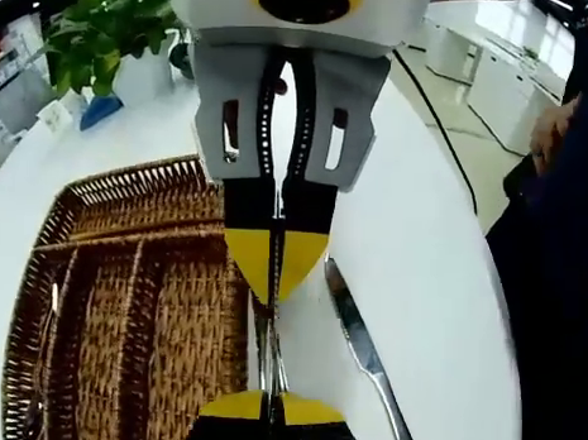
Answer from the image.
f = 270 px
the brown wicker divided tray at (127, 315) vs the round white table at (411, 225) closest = brown wicker divided tray
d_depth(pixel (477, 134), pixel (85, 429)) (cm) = 149.3
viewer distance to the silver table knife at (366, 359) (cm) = 18.3
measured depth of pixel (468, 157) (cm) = 143.2
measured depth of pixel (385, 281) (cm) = 22.5
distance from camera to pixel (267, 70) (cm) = 9.7
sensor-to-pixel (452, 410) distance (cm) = 15.0
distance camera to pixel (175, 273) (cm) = 22.1
